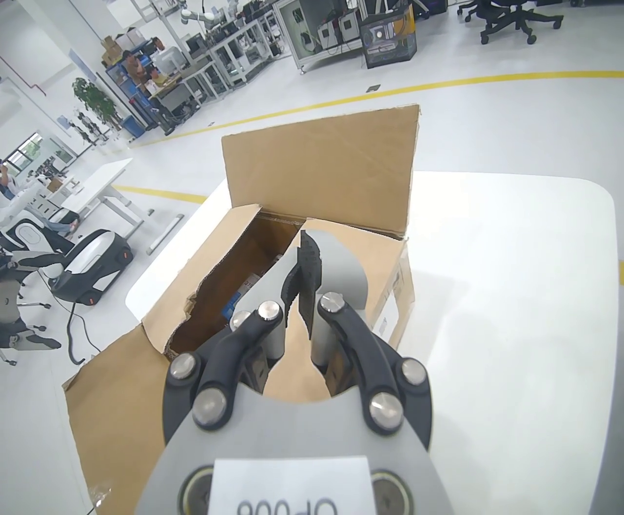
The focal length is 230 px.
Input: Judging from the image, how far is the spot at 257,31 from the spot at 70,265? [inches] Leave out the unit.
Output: 191.1
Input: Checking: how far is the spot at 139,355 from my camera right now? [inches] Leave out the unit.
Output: 11.6
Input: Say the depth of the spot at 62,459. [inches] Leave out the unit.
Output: 46.0
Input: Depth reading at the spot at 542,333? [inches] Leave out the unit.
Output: 10.2
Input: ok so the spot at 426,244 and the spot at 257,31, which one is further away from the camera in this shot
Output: spot at 257,31
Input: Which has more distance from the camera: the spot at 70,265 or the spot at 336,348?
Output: spot at 70,265
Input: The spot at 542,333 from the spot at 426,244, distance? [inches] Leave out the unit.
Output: 7.5
